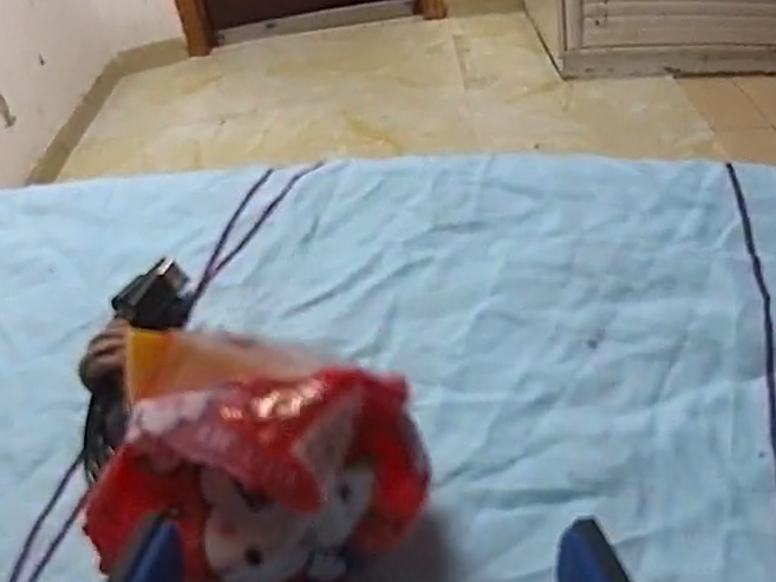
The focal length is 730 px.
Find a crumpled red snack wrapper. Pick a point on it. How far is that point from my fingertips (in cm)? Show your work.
Where the fingertips would meet: pixel (374, 559), depth ≈ 12.9 cm
Crumpled red snack wrapper: pixel (275, 501), depth ≈ 12.1 cm
Forward = object depth − fingertip depth = 12.1 − 12.9 = -0.8 cm
Right of the fingertips ≈ -1.7 cm
Down from the fingertips ≈ -1.2 cm
Distance = √(forward² + right² + down²) = √((-0.8)² + (-1.7)² + (-1.2)²) = 2.2 cm
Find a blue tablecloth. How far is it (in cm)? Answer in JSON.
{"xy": [594, 347], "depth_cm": 17.7}
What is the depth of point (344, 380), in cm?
12.3
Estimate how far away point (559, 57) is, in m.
1.799
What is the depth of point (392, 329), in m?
0.193
